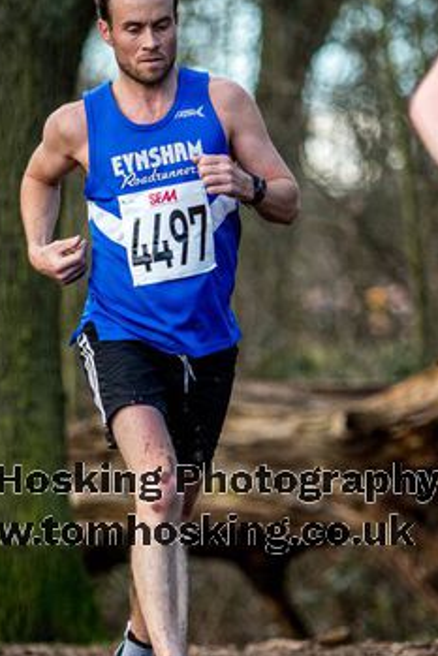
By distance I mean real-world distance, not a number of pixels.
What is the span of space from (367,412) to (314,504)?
1.65 metres

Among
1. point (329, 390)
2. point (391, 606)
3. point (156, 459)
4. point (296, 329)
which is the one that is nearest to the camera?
point (156, 459)

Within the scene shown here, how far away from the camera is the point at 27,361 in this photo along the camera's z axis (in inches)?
669

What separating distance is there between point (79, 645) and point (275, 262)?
13306 millimetres

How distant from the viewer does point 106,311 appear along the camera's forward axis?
34.9 feet

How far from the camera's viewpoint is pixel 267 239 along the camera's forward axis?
3003 cm

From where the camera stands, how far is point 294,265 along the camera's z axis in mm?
31176

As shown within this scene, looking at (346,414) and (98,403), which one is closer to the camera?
(98,403)

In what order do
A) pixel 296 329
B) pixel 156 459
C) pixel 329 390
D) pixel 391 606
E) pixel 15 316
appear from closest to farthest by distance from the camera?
pixel 156 459 < pixel 15 316 < pixel 329 390 < pixel 391 606 < pixel 296 329

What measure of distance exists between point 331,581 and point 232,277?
50.8 feet

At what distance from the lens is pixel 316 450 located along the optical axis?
2011 cm

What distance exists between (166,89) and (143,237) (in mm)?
542

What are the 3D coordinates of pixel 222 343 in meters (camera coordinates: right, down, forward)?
(0.01, 0.05, 10.69)

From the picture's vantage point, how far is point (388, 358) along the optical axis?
27.8 meters

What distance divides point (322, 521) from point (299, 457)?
82 cm

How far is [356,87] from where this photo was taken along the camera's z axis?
2848cm

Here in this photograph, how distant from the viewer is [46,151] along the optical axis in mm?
11132

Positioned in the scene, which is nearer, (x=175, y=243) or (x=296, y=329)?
(x=175, y=243)

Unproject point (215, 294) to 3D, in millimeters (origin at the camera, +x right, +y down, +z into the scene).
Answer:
(-11, -102, 10635)

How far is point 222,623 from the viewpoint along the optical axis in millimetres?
27310

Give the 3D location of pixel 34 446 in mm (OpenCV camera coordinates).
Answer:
(-894, 575, 17078)

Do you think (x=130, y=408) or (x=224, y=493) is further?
(x=224, y=493)

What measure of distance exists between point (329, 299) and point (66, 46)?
14634mm
